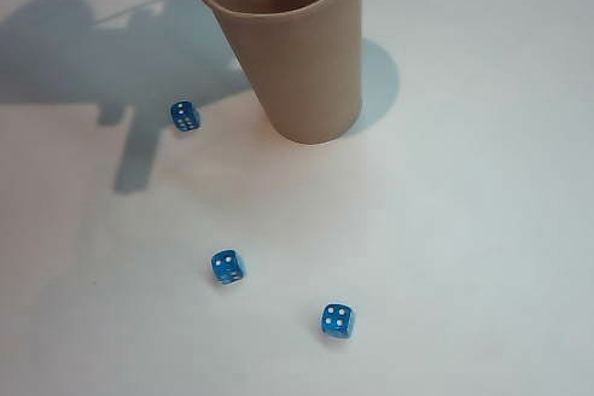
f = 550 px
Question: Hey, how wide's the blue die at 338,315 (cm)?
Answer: 1.3 cm

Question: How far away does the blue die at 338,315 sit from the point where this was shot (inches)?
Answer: 9.2 in

